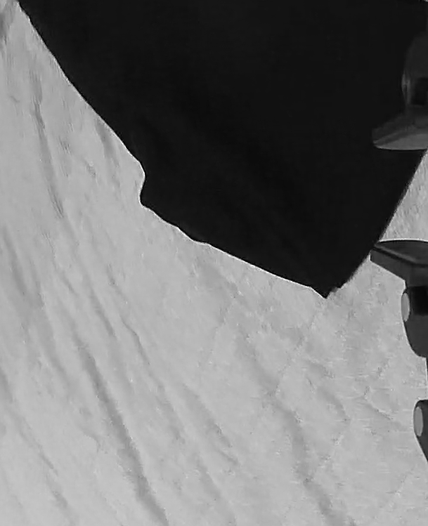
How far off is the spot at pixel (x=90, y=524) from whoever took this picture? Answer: 60 centimetres
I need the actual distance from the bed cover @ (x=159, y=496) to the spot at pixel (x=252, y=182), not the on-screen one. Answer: 36 centimetres
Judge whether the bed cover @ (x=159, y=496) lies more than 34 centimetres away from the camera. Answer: yep
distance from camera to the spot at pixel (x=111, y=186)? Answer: 52 centimetres
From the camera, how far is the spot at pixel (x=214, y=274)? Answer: 46 centimetres
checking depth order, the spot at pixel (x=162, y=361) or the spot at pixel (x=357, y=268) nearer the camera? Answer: the spot at pixel (x=357, y=268)
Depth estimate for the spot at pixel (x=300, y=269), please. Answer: 39 centimetres
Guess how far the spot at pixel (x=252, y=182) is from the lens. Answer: 39 centimetres
